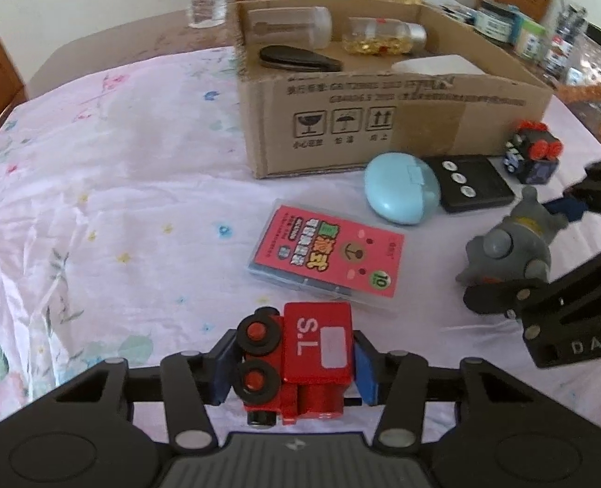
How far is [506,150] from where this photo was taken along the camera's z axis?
0.252 meters

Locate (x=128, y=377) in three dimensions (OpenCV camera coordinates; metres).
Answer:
(-0.048, 0.037, 0.083)

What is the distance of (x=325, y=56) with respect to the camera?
1.132 feet

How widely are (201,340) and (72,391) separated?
0.097 metres

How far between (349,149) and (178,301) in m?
0.146

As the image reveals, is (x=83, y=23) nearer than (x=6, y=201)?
No

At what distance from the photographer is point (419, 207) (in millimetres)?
202

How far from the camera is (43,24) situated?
838 millimetres

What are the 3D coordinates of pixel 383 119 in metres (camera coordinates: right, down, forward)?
(0.054, -0.082, 0.212)

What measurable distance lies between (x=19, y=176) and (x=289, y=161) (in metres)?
0.256

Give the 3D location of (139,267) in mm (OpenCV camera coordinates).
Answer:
(-96, 13, 190)

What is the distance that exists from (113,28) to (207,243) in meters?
0.622

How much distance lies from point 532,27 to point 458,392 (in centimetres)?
65.5

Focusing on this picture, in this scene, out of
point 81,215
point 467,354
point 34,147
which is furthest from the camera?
point 34,147

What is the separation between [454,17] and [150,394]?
76.4cm

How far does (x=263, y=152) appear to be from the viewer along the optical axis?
0.703ft

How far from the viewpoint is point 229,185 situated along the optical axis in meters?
0.230

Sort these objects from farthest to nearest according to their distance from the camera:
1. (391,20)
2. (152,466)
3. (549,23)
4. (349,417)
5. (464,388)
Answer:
(549,23) → (391,20) → (349,417) → (464,388) → (152,466)

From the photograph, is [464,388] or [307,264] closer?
[464,388]

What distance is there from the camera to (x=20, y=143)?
0.903 feet

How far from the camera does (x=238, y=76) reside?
17.9 centimetres

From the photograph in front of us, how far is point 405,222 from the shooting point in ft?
0.679

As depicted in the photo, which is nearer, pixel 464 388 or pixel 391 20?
pixel 464 388
